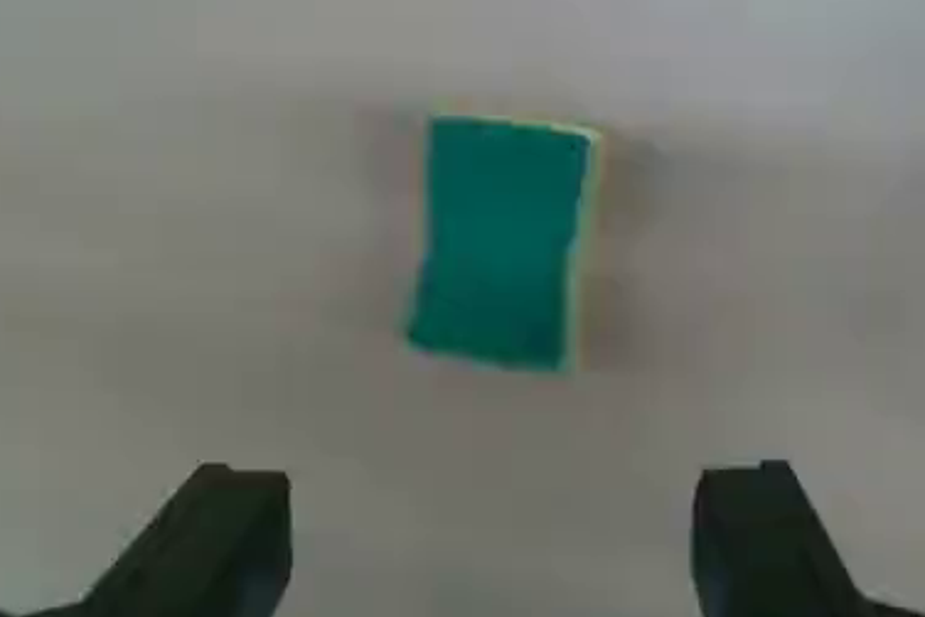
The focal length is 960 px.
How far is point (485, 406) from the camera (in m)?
0.430
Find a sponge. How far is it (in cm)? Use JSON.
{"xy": [510, 185], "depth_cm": 38.5}
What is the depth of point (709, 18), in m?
0.388
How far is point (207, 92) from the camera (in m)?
0.420
